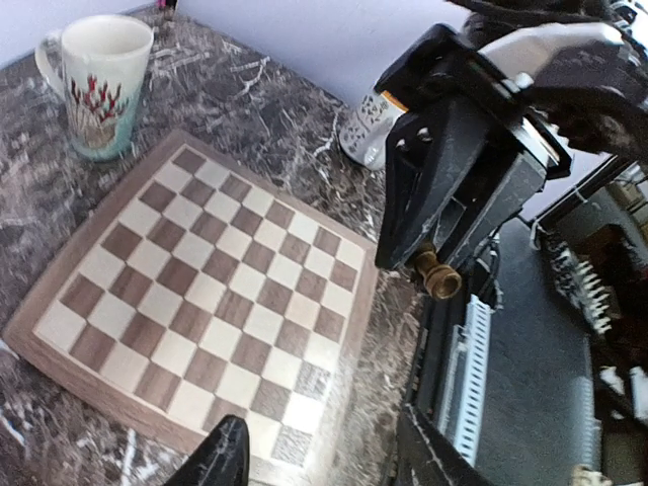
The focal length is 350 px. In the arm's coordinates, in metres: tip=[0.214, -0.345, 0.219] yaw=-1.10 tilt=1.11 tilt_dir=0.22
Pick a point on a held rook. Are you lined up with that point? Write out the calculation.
Held rook: at (440, 276)
Going straight down, the gripper lands at: (213, 447)
Offset right in the picture ≈ 0.046 m
Offset up in the picture ≈ 0.055 m
Picture right, in the arm's axes = (cos(yaw), sin(yaw)) = (cos(-1.10), sin(-1.10)) = (0.454, -0.891)
Picture up, in the arm's axes = (-sin(yaw), cos(yaw)) = (0.891, 0.454)
Move = offset right × picture right + offset up × picture up = 0.046 × (0.454, -0.891) + 0.055 × (0.891, 0.454) = (0.070, -0.016) m
New position = tip + move = (0.214, -0.345) + (0.070, -0.016) = (0.284, -0.361) m
Length of the move = √(0.070² + (-0.016)²) = 0.072 m
Lined up (within 0.02 m)? 0.072 ≥ 0.02, so no
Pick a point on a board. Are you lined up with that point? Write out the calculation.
Board: at (204, 294)
Going straight down, the gripper lands at: (213, 447)
Offset right in the picture ≈ -0.026 m
Offset up in the picture ≈ 0.125 m
Picture right, in the arm's axes = (cos(yaw), sin(yaw)) = (cos(-1.10), sin(-1.10)) = (0.454, -0.891)
Picture up, in the arm's axes = (-sin(yaw), cos(yaw)) = (0.891, 0.454)
Move = offset right × picture right + offset up × picture up = -0.026 × (0.454, -0.891) + 0.125 × (0.891, 0.454) = (0.100, 0.080) m
New position = tip + move = (0.214, -0.345) + (0.100, 0.080) = (0.314, -0.265) m
Length of the move = √(0.100² + 0.080²) = 0.128 m
Lined up (within 0.02 m)? 0.128 ≥ 0.02, so no
